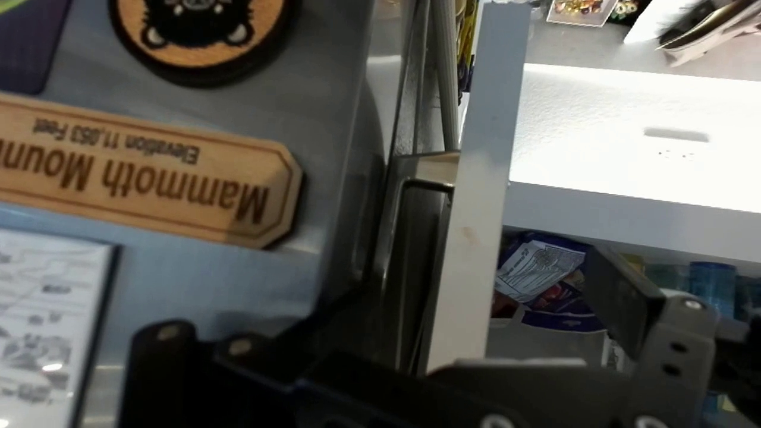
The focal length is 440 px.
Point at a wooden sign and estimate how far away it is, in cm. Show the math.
Location: (148, 172)
Endpoints: (135, 226), (153, 123)
Size in the image = √((153 - 135)² + (226 - 123)²) = 105 px
Actual size ≈ 3.0 cm
Depth = focal length × actual size / size in the image = 440 × 3.0 / 105 = 12.6 cm
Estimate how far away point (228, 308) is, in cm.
12.4
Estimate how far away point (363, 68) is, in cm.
13.9
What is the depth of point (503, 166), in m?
0.16
